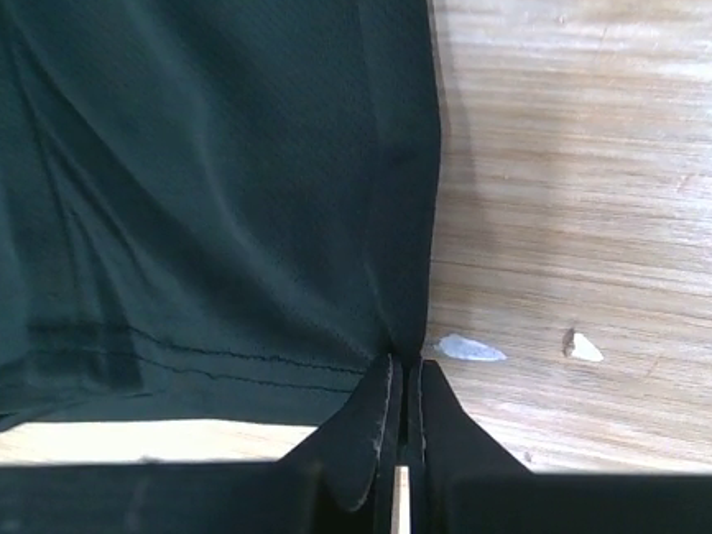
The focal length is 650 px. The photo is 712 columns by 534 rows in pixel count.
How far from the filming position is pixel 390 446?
3.69 inches

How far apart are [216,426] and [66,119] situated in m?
0.097

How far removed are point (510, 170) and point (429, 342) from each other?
0.050 metres

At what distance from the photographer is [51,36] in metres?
0.162

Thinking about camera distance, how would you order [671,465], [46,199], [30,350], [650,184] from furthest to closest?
1. [30,350]
2. [46,199]
3. [671,465]
4. [650,184]

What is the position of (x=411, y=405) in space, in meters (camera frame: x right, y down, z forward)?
(0.010, 0.024, 0.113)

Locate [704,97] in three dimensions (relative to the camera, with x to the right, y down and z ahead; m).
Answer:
(0.068, -0.033, 0.121)

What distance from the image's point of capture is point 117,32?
0.156m

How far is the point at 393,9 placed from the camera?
13.1 centimetres

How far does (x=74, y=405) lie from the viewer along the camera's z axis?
21.6 cm

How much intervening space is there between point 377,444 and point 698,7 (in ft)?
0.325

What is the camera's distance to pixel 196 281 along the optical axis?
6.80 inches

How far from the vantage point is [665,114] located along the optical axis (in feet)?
0.409

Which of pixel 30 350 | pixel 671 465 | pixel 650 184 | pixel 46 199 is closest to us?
pixel 650 184

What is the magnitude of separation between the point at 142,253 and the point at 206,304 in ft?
0.072

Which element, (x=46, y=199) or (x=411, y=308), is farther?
(x=46, y=199)

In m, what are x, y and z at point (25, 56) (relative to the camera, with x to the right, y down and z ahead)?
(-0.080, -0.051, 0.168)

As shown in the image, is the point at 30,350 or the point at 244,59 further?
the point at 30,350

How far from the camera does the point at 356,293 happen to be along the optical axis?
15.4cm

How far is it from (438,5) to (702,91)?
0.055 metres

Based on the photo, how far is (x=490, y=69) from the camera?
13.4 cm

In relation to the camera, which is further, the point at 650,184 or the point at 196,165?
the point at 196,165
